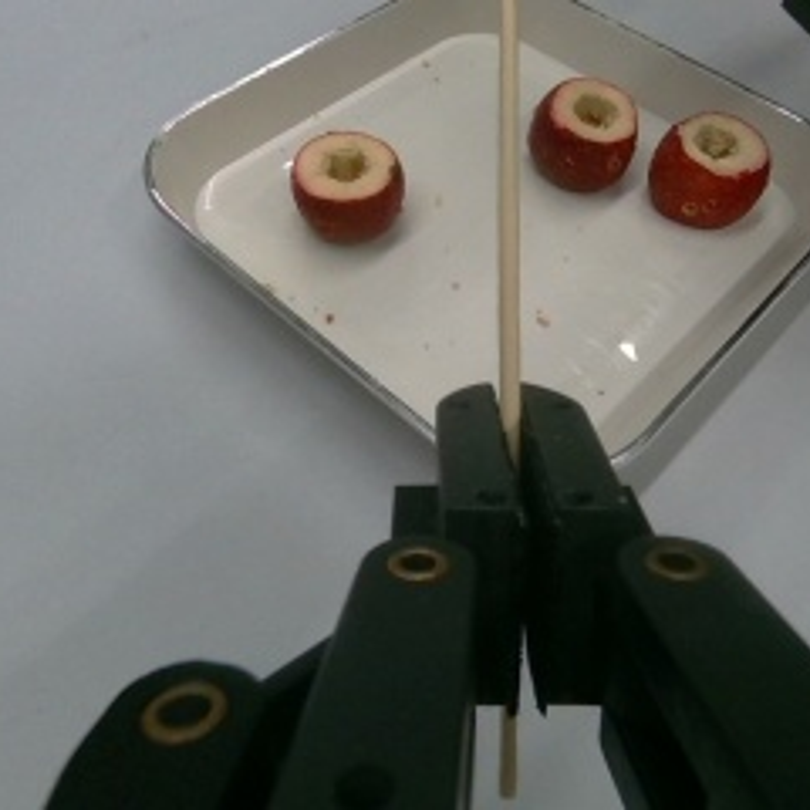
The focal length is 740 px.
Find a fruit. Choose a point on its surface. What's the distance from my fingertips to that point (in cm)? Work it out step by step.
Where the fingertips would meet: pixel (491, 453), depth ≈ 11.4 cm
Fruit: pixel (349, 187), depth ≈ 18.4 cm
Ahead = object depth − fingertip depth = 18.4 − 11.4 = 7.0 cm
Right of the fingertips ≈ -3.0 cm
Down from the fingertips ≈ -6.2 cm
Straight-line distance = √(ahead² + right² + down²) = √(7.0² + (-3.0)² + (-6.2)²) = 9.8 cm
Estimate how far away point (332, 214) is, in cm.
18.3
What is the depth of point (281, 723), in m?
0.061
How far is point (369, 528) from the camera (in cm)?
15.7
